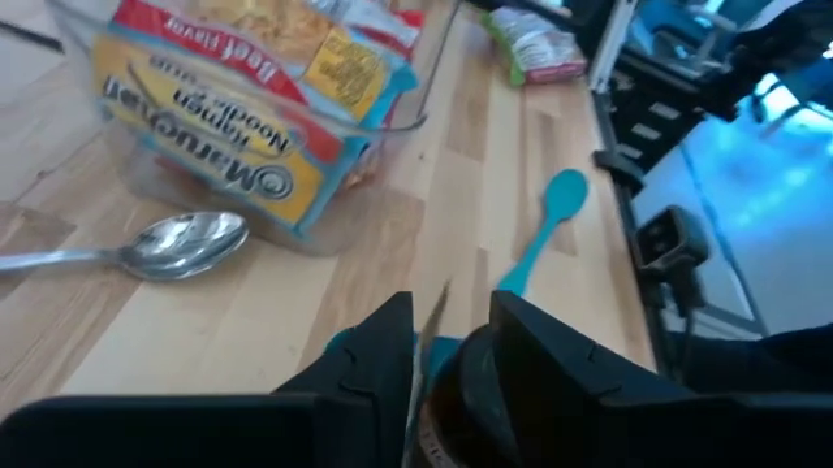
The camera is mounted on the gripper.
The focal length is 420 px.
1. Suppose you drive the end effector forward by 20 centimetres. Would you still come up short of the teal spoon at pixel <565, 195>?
Yep
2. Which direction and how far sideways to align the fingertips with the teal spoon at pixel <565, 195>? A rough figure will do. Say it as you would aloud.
Right by twelve centimetres
